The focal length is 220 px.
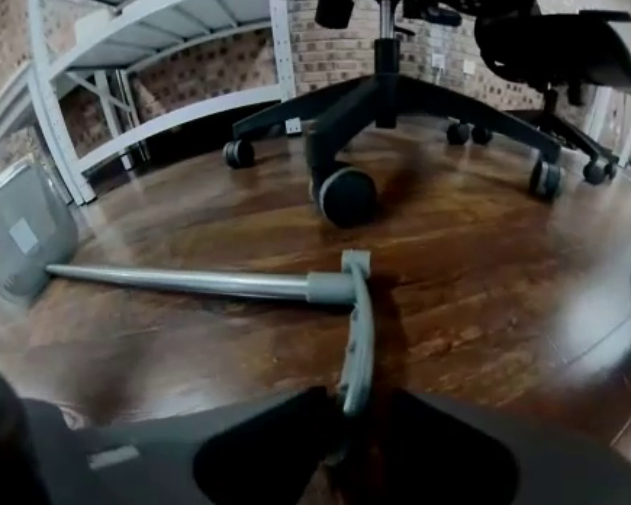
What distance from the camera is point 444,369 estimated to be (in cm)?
10.1

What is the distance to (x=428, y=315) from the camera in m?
0.133

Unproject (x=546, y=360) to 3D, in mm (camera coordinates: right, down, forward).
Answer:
(146, 67, 82)

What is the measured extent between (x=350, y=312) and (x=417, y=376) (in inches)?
2.41

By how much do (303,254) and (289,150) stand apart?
0.477 metres

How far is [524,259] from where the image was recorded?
157mm

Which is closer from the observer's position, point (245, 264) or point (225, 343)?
point (225, 343)

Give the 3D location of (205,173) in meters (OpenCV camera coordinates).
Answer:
(-0.282, -0.202, 0.538)

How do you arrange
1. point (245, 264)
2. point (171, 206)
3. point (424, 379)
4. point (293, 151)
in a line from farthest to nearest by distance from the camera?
1. point (293, 151)
2. point (171, 206)
3. point (245, 264)
4. point (424, 379)

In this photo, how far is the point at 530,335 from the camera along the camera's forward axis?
0.327 ft

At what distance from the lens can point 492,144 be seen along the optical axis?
1.896ft

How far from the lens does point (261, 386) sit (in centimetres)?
11.6

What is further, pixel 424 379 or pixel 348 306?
pixel 348 306

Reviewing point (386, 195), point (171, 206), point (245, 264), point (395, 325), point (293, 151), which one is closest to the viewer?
point (395, 325)

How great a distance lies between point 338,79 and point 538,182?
129.2 cm

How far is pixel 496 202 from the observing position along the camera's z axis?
24.8 cm

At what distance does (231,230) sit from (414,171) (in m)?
0.310

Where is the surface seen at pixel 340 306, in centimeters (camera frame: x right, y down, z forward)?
(1.7, 3.8, 15.1)

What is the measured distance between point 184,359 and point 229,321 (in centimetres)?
4.2

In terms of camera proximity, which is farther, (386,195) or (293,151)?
(293,151)

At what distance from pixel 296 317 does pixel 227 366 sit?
57mm

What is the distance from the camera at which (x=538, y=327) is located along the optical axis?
0.334 ft

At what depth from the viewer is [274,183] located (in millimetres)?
375
